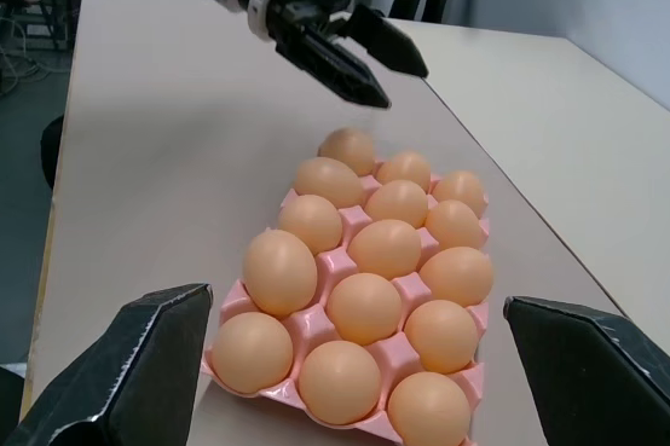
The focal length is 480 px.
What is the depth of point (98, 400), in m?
0.06
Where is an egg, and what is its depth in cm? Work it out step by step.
Pixel: (340, 381)
Opposite edges: (339, 341), (339, 424)
Size in the image = 424 - 341 = 83 px
Real size ~ 3.8 cm
Distance from the camera = focal length * real size / size in the image = 480 * 3.8 / 83 = 22.0 cm
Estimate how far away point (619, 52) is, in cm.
73.0
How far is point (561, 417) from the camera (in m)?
0.08
